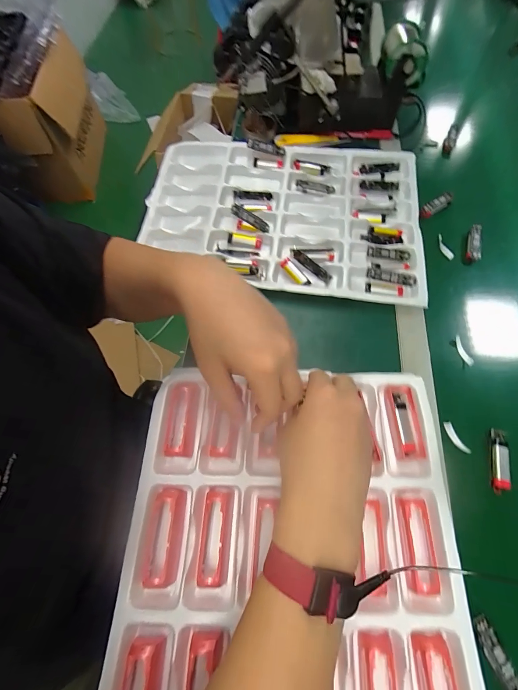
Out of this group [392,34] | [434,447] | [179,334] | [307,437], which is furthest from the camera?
[179,334]

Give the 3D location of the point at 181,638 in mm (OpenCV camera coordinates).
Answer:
(-65, 253, 287)

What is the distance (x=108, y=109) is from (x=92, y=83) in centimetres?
17.7

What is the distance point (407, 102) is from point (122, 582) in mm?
834

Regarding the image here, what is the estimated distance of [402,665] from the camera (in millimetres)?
269

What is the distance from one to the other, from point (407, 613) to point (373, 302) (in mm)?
342

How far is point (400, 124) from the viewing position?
0.594 metres

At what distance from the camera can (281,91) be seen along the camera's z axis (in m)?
0.565

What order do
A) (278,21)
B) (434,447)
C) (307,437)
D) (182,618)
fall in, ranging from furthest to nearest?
(278,21) > (434,447) > (182,618) > (307,437)

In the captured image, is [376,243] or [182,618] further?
[376,243]

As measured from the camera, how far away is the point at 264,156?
573mm

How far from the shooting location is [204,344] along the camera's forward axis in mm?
262

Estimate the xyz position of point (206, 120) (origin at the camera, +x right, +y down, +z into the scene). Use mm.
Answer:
(-233, -1020, 1418)

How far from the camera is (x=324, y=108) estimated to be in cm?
55.1

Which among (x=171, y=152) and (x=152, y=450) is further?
(x=171, y=152)

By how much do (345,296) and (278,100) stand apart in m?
0.434

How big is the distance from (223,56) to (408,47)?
1.273ft

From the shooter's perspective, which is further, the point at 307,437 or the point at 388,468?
the point at 388,468

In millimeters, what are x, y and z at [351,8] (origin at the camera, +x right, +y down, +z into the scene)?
(233, -847, 747)

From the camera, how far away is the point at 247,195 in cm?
54.4

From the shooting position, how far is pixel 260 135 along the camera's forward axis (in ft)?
1.976

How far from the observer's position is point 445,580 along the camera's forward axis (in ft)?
0.947

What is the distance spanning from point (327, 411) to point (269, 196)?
427mm
